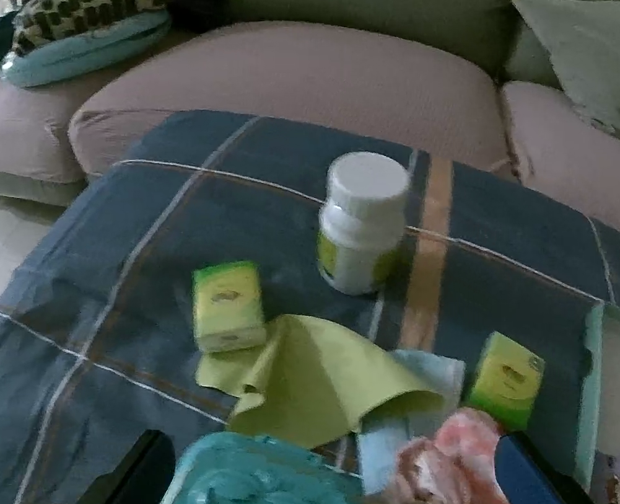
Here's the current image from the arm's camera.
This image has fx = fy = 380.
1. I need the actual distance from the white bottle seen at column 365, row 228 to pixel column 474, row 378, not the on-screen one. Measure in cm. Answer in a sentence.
Between the white bottle seen at column 365, row 228 and pixel column 474, row 378, the distance is 12.2 cm.
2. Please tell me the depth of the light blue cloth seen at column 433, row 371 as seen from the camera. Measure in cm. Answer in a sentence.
From the viewpoint of this photo, the light blue cloth seen at column 433, row 371 is 22.1 cm away.
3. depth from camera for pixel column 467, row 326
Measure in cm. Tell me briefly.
The depth of pixel column 467, row 326 is 26.2 cm.
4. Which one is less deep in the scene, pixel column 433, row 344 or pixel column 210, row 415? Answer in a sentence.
In this photo, of pixel column 433, row 344 and pixel column 210, row 415, the one closer to the camera is pixel column 210, row 415.
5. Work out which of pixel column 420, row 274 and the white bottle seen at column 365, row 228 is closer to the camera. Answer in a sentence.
Comparing pixel column 420, row 274 and the white bottle seen at column 365, row 228, the smaller distance from the camera belongs to the white bottle seen at column 365, row 228.
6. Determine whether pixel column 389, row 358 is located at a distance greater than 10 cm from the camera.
yep
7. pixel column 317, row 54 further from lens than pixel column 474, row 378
yep
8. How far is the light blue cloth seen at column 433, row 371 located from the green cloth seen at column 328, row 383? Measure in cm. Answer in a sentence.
Measured in 3D, the distance from the light blue cloth seen at column 433, row 371 to the green cloth seen at column 328, row 383 is 6.8 cm.
